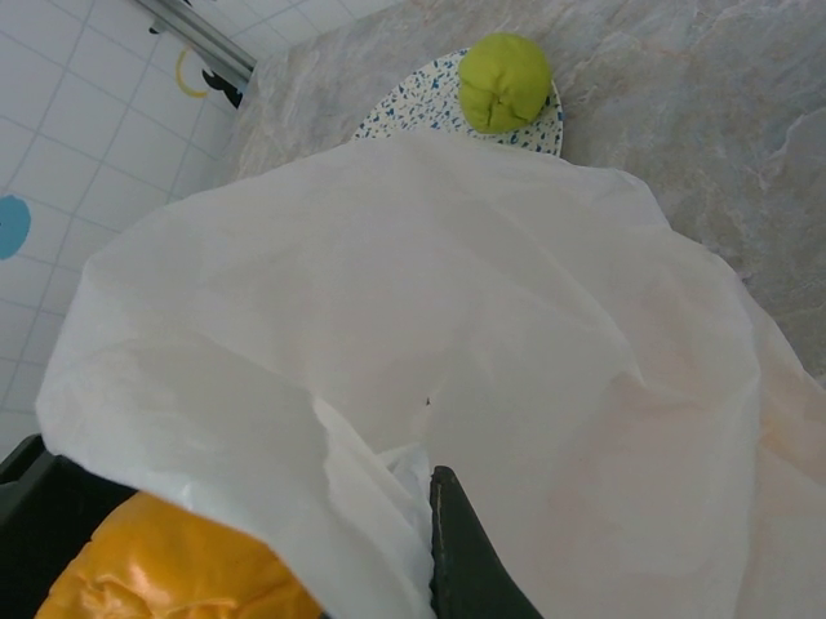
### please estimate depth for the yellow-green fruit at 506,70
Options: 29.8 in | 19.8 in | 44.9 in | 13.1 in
13.1 in

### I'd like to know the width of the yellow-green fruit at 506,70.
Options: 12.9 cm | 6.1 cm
6.1 cm

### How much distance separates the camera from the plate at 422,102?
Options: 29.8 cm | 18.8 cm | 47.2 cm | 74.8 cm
47.2 cm

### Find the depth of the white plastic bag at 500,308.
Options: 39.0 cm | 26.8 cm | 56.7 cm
26.8 cm

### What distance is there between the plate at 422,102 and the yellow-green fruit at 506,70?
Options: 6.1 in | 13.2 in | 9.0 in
6.1 in

